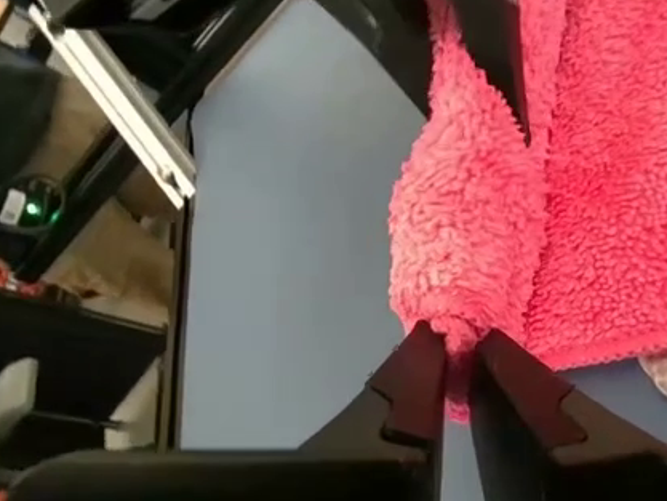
what depth is the surface at (445,272) at
Use centimeters. around 9.7cm
From the surface at (453,277), how far is the surface at (461,237), in centimeters? around 0.9cm
In the actual world, the surface at (471,196) is how far from the surface at (509,188), in centimeters? around 1.0cm
the camera and the surface at (432,349) more than 20cm apart? Yes or no? no
How much farther from the camera is the surface at (453,277) than the surface at (543,391), in centimeters? around 2.6cm
Kindly provide the distance between the surface at (432,349) and the surface at (543,391). Use centimeters. around 2.2cm
In this picture, how far from the camera is the surface at (461,237), in centimeters? around 10.0cm
